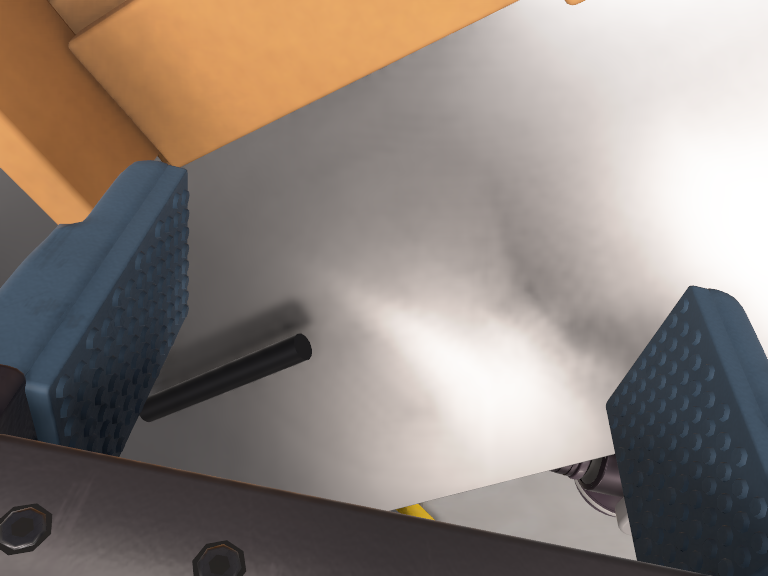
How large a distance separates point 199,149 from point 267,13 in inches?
2.13

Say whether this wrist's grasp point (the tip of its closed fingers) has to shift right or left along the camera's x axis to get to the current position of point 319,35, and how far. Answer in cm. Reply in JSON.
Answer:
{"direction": "left", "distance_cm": 2.6}

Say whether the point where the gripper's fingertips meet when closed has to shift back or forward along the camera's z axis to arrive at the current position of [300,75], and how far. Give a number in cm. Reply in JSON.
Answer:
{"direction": "forward", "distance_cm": 6.4}

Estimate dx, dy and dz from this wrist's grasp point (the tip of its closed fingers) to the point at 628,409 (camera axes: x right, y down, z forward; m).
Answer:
(0.044, 0.023, 0.004)

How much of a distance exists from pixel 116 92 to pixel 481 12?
0.12 meters

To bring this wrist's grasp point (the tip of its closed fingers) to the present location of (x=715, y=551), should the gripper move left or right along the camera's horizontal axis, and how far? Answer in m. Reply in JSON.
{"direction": "right", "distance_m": 0.043}

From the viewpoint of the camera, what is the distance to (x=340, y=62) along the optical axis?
0.627ft

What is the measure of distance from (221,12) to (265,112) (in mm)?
32

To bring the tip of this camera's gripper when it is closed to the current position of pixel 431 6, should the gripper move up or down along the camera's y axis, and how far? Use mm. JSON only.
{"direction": "up", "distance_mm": 80}

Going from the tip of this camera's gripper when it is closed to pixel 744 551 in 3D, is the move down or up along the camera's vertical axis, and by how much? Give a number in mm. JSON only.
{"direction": "down", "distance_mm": 35}

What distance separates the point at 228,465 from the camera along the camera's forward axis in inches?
23.33

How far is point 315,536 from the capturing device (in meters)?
0.06

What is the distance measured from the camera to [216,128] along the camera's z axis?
0.21 meters

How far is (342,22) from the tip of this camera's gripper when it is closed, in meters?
0.10

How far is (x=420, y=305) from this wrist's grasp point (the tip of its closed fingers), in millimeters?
307

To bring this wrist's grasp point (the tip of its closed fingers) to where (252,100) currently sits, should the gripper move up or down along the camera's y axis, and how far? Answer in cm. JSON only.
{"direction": "up", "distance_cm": 6.1}

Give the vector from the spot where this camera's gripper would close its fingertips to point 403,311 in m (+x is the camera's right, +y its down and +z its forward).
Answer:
(0.006, 0.014, 0.312)

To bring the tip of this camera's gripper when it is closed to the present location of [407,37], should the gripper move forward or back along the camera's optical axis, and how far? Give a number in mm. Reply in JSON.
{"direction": "forward", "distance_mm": 53}

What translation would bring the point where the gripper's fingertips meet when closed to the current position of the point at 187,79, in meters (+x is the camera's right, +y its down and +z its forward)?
(-0.068, -0.067, 0.067)

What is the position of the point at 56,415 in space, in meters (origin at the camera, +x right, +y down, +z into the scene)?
(-0.041, 0.016, 0.081)
